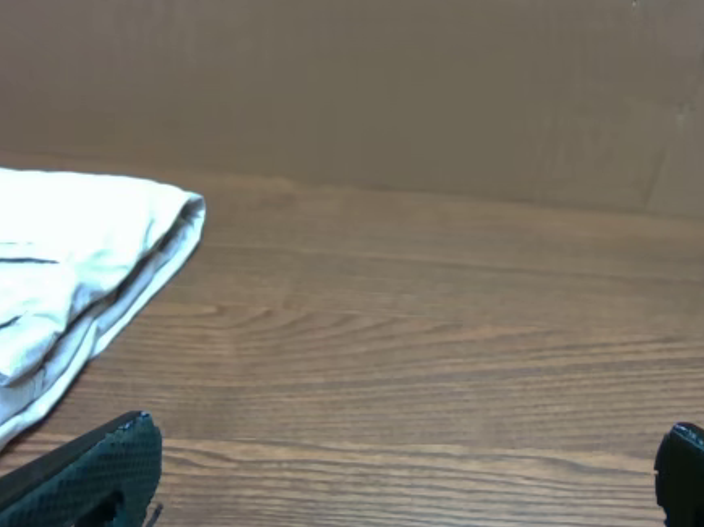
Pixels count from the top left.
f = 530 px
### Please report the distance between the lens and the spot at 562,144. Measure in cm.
58 cm

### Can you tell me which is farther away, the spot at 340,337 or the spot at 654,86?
the spot at 654,86

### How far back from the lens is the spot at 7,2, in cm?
53 cm

